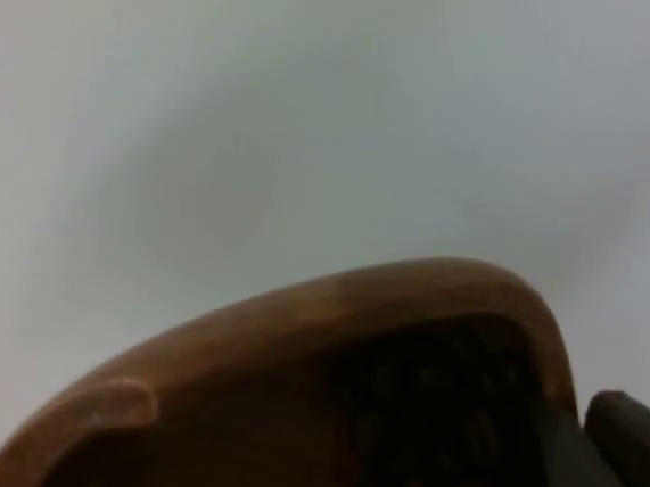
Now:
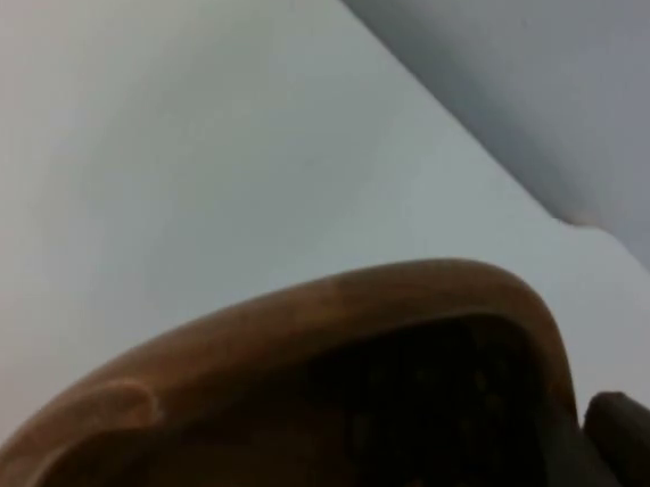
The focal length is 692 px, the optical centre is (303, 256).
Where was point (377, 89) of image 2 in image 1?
out of view
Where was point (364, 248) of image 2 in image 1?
out of view
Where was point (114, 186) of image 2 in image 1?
[524, 199]
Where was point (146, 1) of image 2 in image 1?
out of view
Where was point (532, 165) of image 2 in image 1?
out of view
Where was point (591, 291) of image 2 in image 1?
out of view
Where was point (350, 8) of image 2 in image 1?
out of view
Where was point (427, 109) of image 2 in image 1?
out of view
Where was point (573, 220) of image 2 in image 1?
out of view
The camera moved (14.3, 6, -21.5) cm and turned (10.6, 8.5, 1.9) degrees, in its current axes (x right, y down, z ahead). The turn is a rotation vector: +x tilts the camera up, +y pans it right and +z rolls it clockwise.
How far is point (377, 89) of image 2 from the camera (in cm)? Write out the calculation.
Match in image 1: out of view, so can't triangulate
Depth ~ 48.9 cm
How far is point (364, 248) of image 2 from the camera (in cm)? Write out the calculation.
Match in image 1: out of view, so can't triangulate
Depth ~ 46.7 cm
